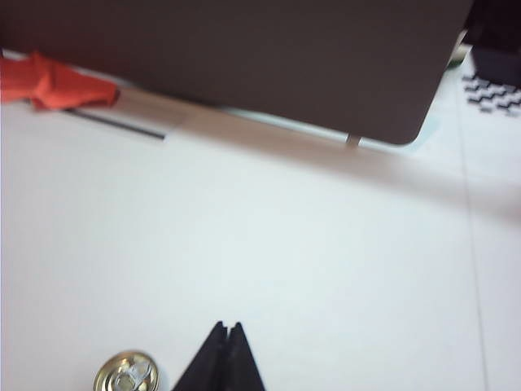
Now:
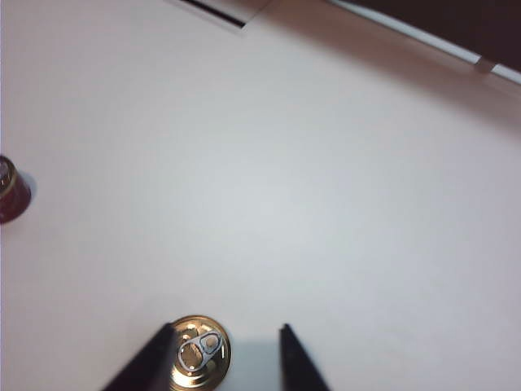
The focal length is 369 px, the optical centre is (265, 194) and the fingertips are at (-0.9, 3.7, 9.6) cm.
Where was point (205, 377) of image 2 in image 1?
out of view
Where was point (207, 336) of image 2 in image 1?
[139, 365]
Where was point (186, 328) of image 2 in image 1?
[121, 363]
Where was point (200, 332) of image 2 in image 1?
[133, 364]
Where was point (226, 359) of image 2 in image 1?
[154, 382]
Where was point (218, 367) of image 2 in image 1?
[148, 389]
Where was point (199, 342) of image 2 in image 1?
[132, 372]
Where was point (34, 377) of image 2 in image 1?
out of view
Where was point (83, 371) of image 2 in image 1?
out of view
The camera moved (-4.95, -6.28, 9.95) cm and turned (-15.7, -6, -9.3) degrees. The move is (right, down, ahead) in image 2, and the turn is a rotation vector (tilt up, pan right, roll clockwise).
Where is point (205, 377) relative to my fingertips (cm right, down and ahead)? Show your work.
Match in image 1: out of view, so can't triangulate
Estimated depth ≈ 25.5 cm
Right of the camera = (x - centre x) × depth / focal length = (205 - 265) × 25.5 / 369 = -4.1 cm
Down from the camera = (y - centre y) × depth / focal length = (377 - 194) × 25.5 / 369 = 12.6 cm
Offset = (right, down, depth) - fingertips = (-4.1, 12.6, 25.5) - (-0.9, 3.7, 9.6) = (-3.2, 8.9, 15.9) cm
Would the fingertips close on that exact spot? no
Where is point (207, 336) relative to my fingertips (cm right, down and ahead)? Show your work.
Match in image 1: (139, 365)
Lens distortion: small
With the camera's turn undone = (139, 365) rotated by (15.7, 6, 9.3) degrees = (173, 234)
Parallax in y = 234 - 336 = -102 px
Pixels from centre = 234 - 194 = 40 px
Depth = (focal length × move down - pixels from centre × move ahead) / parallax = (369 × (-6.28) - 40 × 9.95) / (-102) = (-2317.32 - 398) / (-102) = -2715.32 / (-102) = 26.6 cm
Right of the camera = (x - centre x) × depth / focal length = (207 - 265) × 26.6 / 369 = -4.2 cm
Down from the camera = (y - centre y) × depth / focal length = (336 - 194) × 26.6 / 369 = 10.2 cm
Offset = (right, down, depth) - fingertips = (-4.2, 10.2, 26.6) - (-0.9, 3.7, 9.6) = (-3.3, 6.5, 17.0) cm
Would the fingertips close on that exact spot? no
